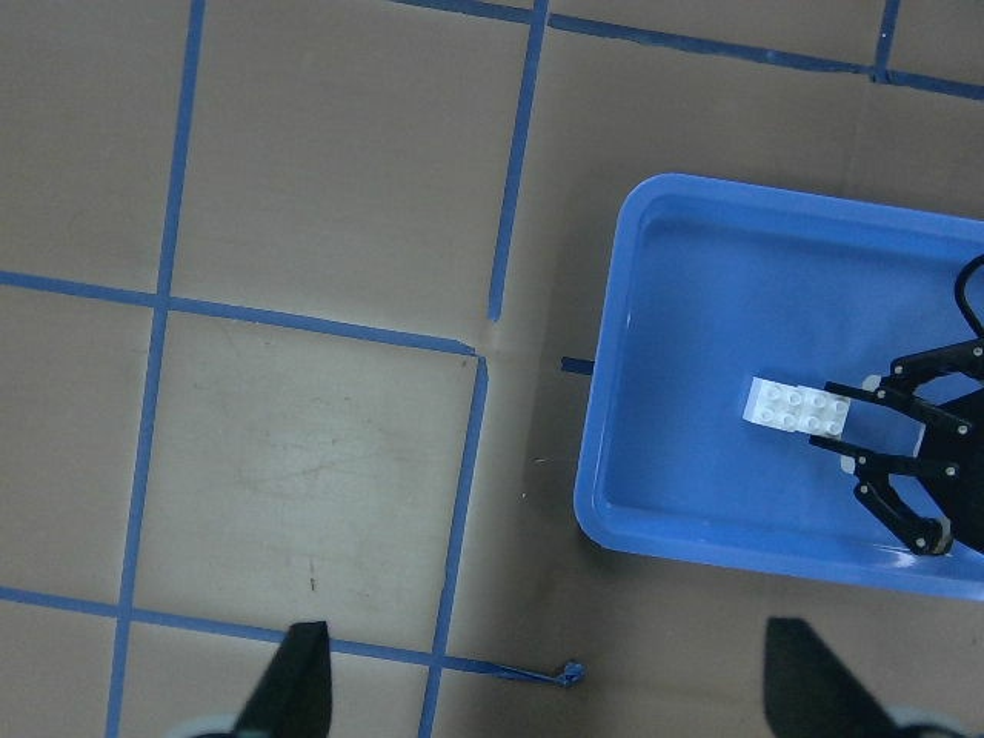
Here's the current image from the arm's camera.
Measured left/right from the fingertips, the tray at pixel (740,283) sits 165 mm to the right.
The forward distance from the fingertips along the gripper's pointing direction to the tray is 367 mm.
